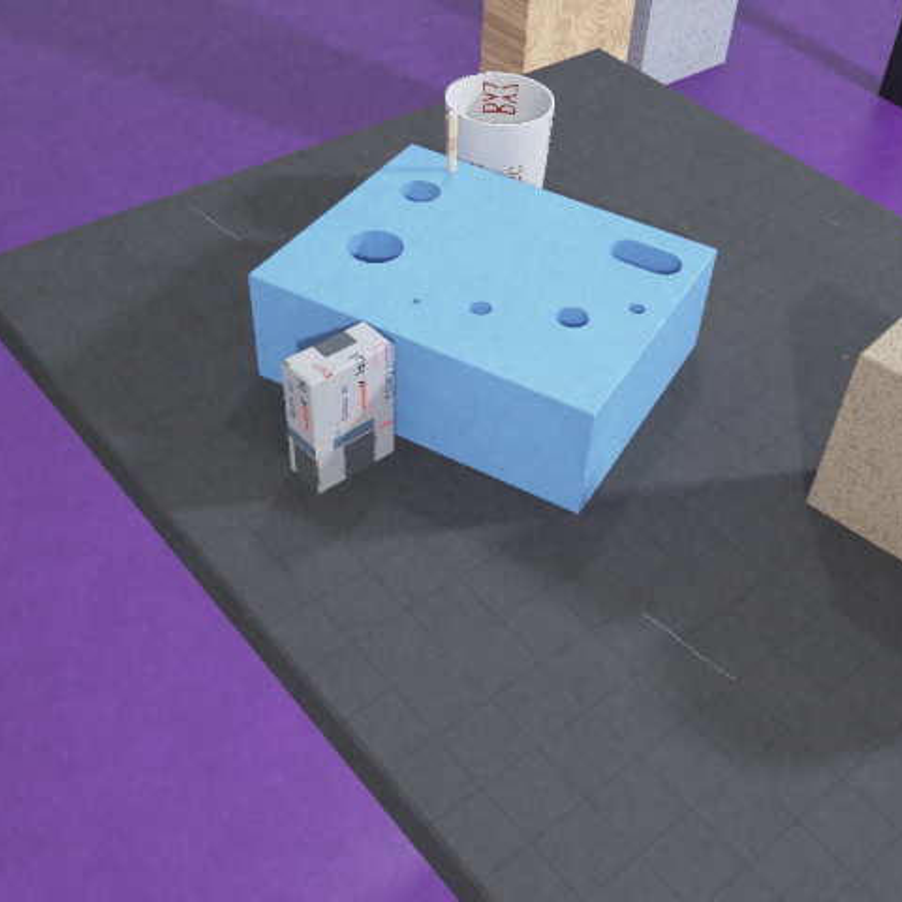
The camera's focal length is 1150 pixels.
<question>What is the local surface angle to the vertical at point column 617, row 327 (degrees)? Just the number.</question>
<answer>90</answer>
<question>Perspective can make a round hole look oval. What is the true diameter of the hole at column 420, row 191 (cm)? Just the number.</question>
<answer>2</answer>
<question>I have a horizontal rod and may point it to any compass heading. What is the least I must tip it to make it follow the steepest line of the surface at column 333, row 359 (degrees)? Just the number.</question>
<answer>1</answer>
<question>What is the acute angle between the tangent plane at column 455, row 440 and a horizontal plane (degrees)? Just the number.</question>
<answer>90</answer>
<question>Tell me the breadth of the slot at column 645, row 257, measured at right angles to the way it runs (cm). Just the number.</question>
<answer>2</answer>
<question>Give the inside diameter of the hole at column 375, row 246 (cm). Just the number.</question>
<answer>3</answer>
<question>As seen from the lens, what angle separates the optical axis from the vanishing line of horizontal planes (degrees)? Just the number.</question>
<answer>45</answer>
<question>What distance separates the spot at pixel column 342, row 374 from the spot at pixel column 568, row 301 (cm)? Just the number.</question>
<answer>12</answer>
